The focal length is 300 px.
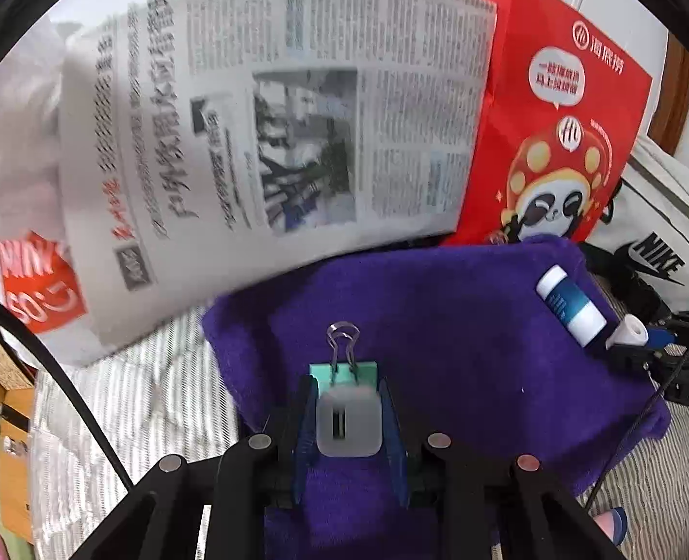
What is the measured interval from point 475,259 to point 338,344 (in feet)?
0.449

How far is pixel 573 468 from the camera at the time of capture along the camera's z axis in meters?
0.136

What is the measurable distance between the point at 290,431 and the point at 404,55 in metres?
0.200

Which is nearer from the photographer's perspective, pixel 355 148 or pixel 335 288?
pixel 355 148

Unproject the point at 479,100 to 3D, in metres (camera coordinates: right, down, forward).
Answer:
(0.095, -0.131, 0.169)

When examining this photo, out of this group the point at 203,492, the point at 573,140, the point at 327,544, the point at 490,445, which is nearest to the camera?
the point at 203,492

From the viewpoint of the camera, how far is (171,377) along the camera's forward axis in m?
0.190

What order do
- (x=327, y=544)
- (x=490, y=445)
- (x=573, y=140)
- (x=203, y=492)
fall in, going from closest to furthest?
1. (x=203, y=492)
2. (x=327, y=544)
3. (x=490, y=445)
4. (x=573, y=140)

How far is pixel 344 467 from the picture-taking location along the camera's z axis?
0.151m

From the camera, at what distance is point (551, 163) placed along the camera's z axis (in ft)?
0.669

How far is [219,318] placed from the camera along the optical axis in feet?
0.607

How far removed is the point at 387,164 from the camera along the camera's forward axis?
18.7 centimetres

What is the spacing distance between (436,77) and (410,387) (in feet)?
0.680

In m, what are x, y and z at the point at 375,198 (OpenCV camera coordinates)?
(0.021, -0.056, 0.198)

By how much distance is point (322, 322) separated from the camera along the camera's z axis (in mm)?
214

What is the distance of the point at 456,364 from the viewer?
199mm

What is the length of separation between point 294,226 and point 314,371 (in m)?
0.092

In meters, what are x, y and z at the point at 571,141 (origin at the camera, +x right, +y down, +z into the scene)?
(0.202, -0.132, 0.188)

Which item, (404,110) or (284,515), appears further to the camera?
(404,110)

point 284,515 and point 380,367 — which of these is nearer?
point 284,515

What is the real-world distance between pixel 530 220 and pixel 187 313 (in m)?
0.325

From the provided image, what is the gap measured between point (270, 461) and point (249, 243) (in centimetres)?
12.4

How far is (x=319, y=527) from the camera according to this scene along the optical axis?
4.87 inches
